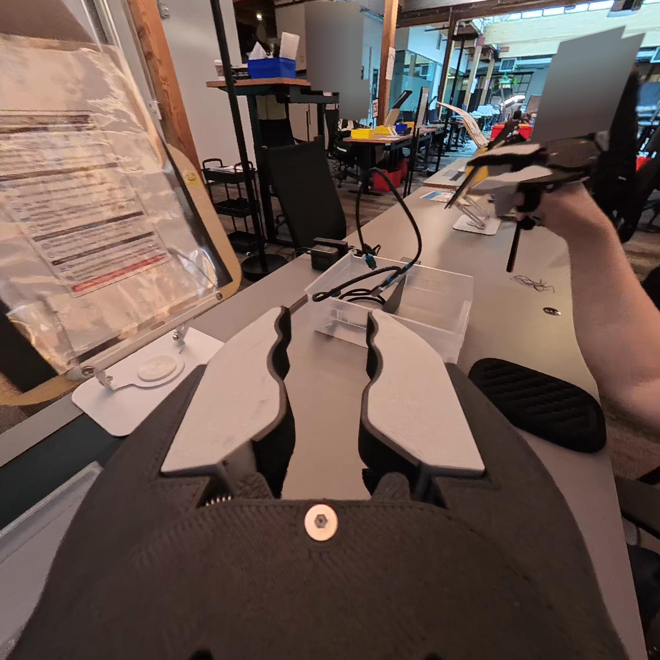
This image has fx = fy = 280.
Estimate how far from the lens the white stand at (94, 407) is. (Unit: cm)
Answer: 43.6 centimeters.
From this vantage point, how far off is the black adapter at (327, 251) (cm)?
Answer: 77.6 centimeters.
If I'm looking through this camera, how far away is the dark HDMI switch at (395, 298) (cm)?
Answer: 60.5 centimeters.
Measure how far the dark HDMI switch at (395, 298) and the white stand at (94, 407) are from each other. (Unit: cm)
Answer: 57.5 centimeters.
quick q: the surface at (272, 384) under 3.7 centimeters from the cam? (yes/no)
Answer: No.
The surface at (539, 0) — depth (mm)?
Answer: 4269 millimeters.
